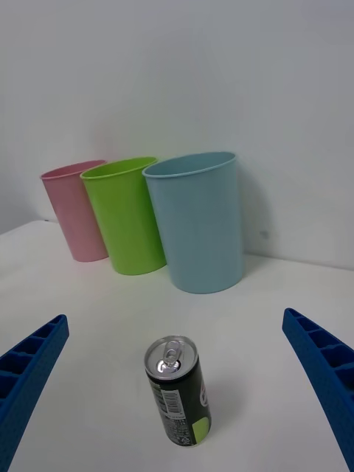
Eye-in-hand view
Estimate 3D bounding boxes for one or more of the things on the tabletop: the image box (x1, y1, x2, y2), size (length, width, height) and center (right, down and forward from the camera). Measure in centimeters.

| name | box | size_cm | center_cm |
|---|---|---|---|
| black beverage can | [145, 336, 211, 446] | [5.0, 4.9, 10.1] | [0.3, 16.1, 29.3] |

